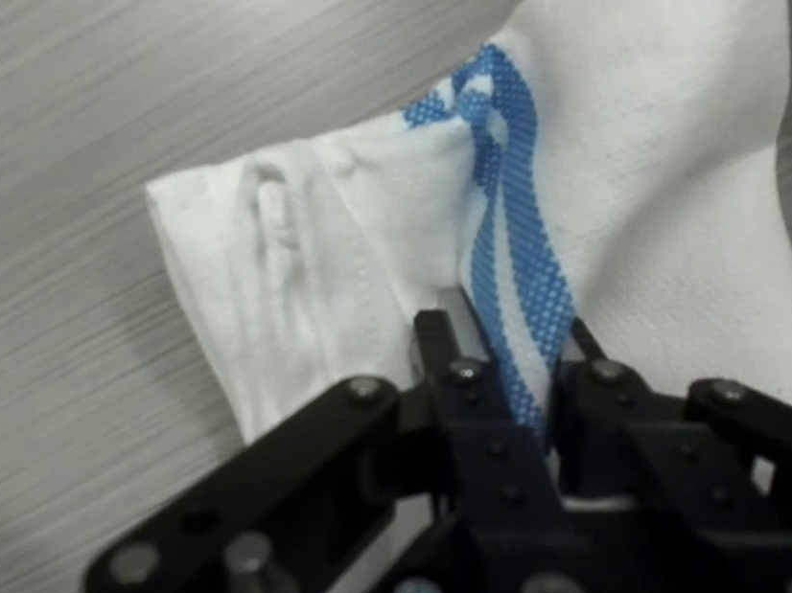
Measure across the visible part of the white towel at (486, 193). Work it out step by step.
Actual span ≈ 15.0 cm
Edge pixels: (157, 228), (774, 163)
Span in pixels = √((774 - 157)² + (228 - 163)²) = 620 px
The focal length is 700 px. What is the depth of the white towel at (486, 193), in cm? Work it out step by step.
Depth = focal length × actual span / span in pixels = 700 × 15.0 / 620 = 16.9 cm
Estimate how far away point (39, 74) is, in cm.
18.8
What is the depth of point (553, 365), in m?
0.140
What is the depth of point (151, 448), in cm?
19.7
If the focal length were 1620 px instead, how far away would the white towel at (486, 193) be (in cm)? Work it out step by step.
Depth = focal length × actual span / span in pixels = 1620 × 15.0 / 620 = 39.2 cm
